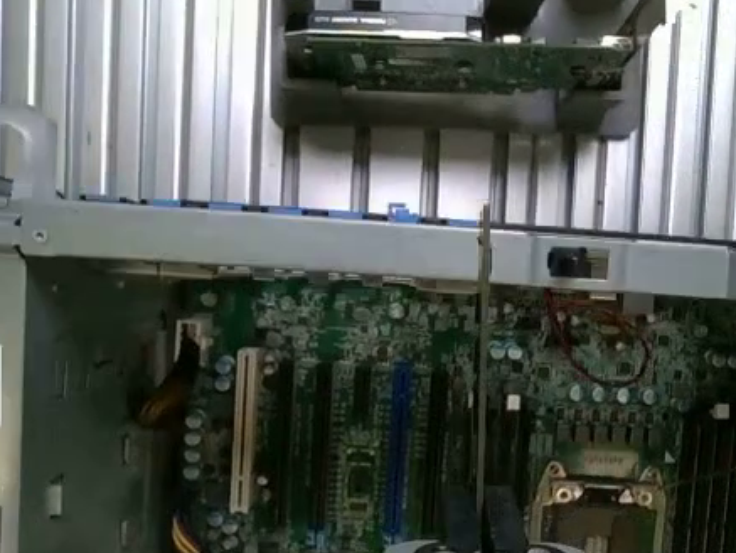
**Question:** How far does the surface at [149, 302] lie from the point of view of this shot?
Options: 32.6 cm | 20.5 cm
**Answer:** 32.6 cm

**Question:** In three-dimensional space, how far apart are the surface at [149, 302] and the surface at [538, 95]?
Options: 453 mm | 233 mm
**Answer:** 233 mm

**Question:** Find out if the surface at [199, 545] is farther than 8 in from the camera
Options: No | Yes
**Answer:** Yes

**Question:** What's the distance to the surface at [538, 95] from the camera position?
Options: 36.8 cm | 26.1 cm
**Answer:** 36.8 cm

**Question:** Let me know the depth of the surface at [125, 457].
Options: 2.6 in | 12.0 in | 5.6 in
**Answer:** 12.0 in

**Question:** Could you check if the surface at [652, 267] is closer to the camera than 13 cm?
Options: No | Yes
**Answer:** No

